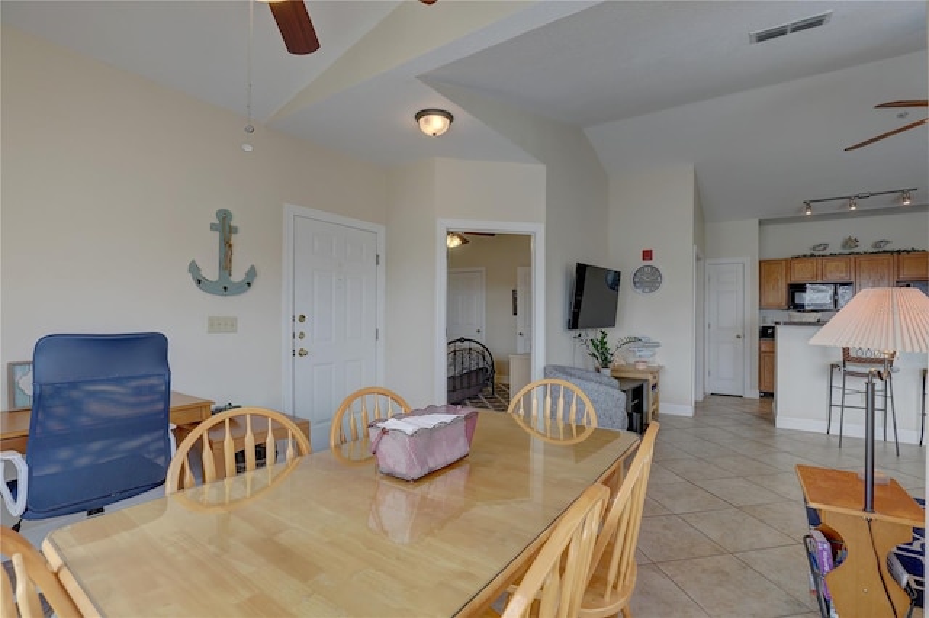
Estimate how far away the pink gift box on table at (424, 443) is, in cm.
139.5
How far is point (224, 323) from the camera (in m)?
3.053
